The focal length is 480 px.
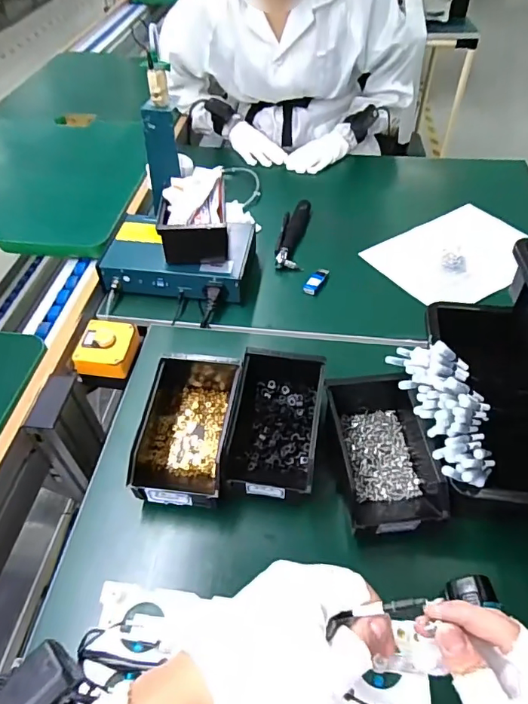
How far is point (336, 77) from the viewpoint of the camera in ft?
3.329

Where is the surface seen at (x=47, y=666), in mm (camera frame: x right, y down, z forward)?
(-114, 166, 254)

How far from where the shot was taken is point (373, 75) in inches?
41.51

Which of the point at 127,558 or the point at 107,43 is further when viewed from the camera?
the point at 107,43

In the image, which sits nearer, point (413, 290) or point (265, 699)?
point (265, 699)

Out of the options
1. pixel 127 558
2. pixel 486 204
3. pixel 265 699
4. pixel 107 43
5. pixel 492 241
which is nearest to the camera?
pixel 265 699

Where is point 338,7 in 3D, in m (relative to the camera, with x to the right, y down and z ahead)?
(0.144, -0.667, 0.933)

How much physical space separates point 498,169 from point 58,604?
112.8cm

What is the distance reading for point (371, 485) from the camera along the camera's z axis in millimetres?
567

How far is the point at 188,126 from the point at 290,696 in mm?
1190

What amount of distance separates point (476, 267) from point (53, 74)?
1.396m

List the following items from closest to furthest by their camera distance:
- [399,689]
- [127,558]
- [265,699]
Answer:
[265,699] → [399,689] → [127,558]

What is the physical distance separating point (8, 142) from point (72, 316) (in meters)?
0.822

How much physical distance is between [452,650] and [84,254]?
30.54 inches

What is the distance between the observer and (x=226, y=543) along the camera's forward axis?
1.807 ft

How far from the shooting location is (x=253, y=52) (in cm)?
98.3

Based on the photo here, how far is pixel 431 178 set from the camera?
3.652 ft

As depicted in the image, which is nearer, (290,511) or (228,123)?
(290,511)

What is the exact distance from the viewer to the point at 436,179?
111.0 centimetres

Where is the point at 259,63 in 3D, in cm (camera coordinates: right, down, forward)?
(-1.0, -59.6, 99.7)

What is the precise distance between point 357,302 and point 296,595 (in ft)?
1.846

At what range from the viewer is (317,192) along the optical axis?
1.074 m

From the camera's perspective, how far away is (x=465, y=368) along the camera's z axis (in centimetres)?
54.6
